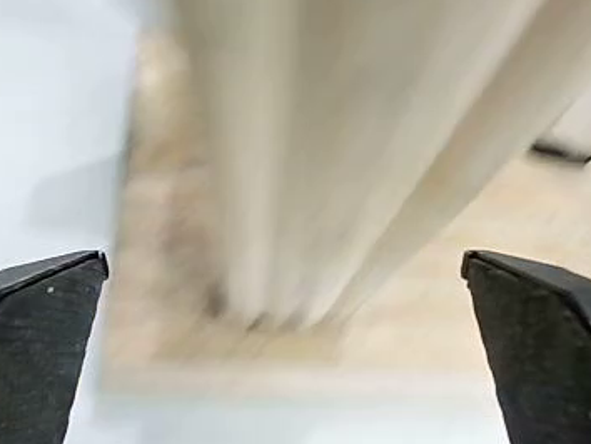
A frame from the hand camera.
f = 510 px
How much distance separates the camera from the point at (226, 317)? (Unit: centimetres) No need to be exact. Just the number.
17
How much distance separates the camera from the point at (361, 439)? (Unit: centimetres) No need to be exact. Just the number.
16
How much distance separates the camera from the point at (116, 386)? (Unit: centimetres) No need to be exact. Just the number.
15
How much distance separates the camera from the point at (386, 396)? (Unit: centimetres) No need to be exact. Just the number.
17
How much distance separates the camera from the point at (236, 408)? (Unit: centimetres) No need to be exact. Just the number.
16
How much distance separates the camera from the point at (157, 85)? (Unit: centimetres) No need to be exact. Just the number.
23
